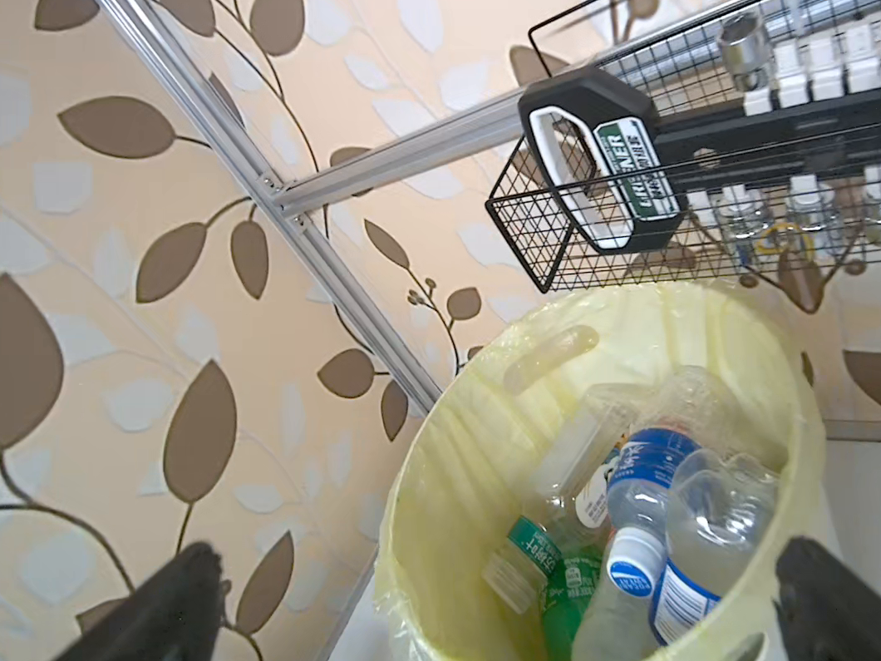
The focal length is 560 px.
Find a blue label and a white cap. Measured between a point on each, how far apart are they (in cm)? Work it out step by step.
Blue label: pixel (656, 450), depth ~ 36.2 cm
White cap: pixel (633, 564), depth ~ 33.6 cm
Difference in the image plane ~ 6.0 cm
Depth difference = 36.2 - 33.6 = 2.6 cm
Total distance = sqrt(difference in the image plane**2 + depth difference**2) = sqrt(6.0**2 + 2.6**2) = 6.5 cm
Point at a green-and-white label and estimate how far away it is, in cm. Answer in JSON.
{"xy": [528, 536], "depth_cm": 44.7}
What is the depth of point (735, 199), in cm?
30.4
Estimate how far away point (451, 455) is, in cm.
45.2
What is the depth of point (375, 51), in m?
0.549
